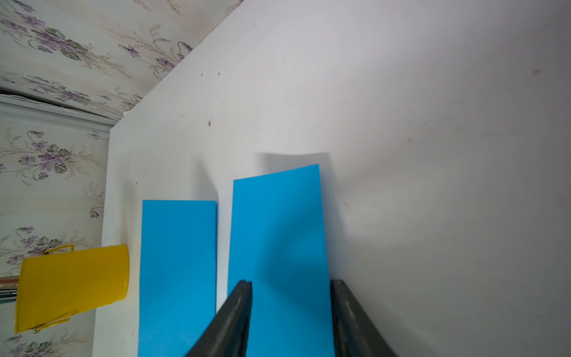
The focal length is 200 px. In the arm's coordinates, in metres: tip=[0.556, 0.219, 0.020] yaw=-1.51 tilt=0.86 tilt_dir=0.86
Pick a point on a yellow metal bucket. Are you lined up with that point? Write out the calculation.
Yellow metal bucket: pixel (70, 284)
Spot straight below the gripper: (312, 278)
Gap right in the picture ~ -0.378 m
Gap up in the picture ~ -0.079 m
Picture right, in the arm's axes = (cos(yaw), sin(yaw)) = (cos(-1.51), sin(-1.51)) = (0.061, -0.998)
Picture up, in the arm's axes = (-sin(yaw), cos(yaw)) = (0.998, 0.061)
Move = gap right * picture right + gap up * picture up = -0.378 * (0.061, -0.998) + (-0.079) * (0.998, 0.061) = (-0.102, 0.372) m
New position = tip + move = (0.556, 0.219) + (-0.102, 0.372) = (0.454, 0.591) m
Length of the move = sqrt((-0.102)**2 + 0.372**2) = 0.386 m
Lined up (within 0.02 m)? 0.386 >= 0.02, so no
